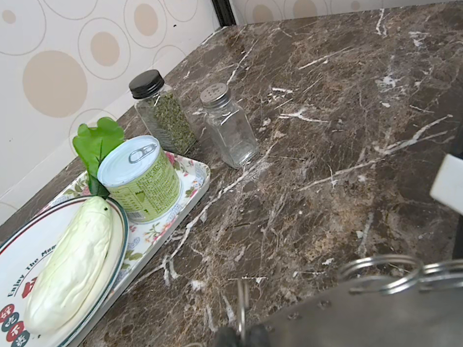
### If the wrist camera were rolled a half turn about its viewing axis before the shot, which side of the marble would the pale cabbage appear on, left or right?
right

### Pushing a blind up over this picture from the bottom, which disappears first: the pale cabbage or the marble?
the pale cabbage

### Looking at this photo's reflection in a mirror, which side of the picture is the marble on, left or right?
left

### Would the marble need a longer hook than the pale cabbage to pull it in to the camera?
yes

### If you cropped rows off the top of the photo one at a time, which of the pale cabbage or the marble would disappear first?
the marble

